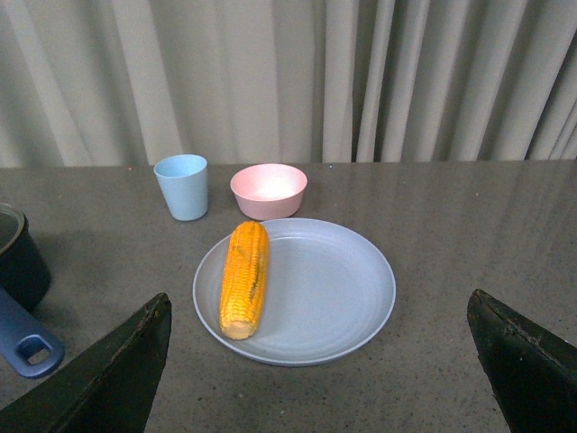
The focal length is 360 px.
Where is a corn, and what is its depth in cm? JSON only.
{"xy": [245, 279], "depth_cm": 37.3}
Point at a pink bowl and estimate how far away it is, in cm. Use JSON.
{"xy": [268, 189], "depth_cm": 60.3}
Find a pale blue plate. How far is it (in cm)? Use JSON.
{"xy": [343, 289], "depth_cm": 41.7}
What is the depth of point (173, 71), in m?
0.617
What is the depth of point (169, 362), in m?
0.345
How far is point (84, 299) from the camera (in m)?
0.416
